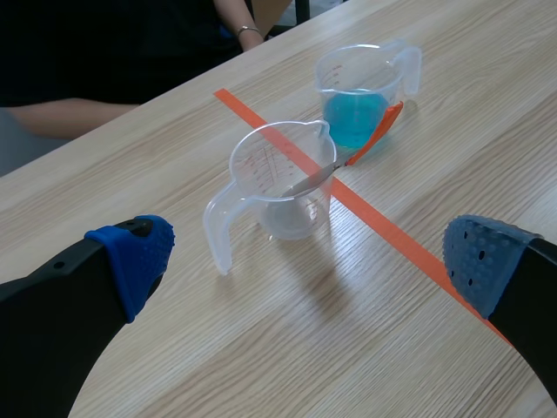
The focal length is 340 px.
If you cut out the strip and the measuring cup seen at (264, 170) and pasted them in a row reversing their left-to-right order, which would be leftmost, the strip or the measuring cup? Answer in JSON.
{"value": "the strip"}
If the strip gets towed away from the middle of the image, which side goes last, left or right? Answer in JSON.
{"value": "left"}
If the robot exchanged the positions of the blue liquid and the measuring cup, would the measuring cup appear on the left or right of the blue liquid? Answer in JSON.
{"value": "right"}
